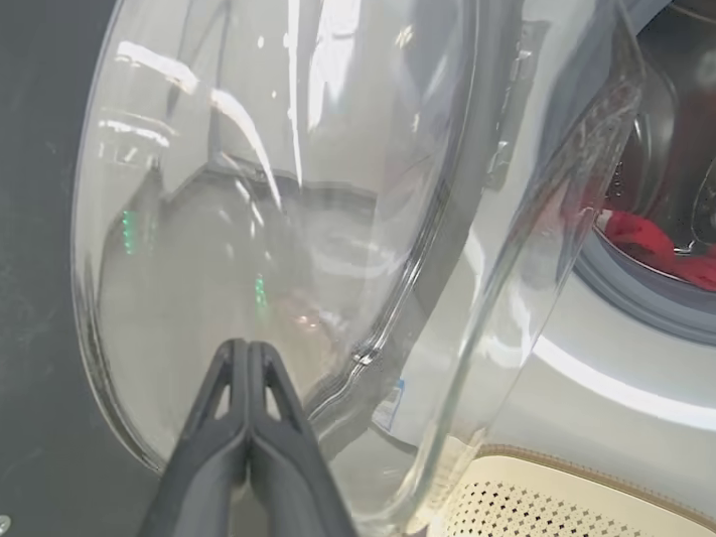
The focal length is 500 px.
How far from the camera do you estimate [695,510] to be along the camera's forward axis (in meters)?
0.510

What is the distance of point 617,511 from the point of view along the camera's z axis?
49.7 centimetres

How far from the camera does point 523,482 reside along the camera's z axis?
51.9cm

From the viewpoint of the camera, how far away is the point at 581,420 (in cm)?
49.9

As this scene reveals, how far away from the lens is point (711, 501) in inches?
19.68

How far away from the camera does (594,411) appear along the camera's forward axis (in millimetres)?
489

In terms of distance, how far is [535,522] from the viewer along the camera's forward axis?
1.737 feet

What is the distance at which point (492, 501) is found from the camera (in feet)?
1.756

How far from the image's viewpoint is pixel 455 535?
0.530 metres
